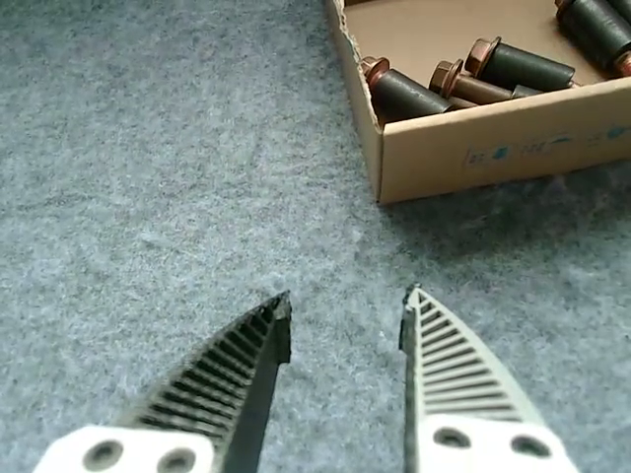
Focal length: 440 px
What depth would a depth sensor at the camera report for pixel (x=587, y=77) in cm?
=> 20.6
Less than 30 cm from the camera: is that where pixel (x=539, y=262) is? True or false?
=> True
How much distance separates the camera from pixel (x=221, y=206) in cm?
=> 20.1
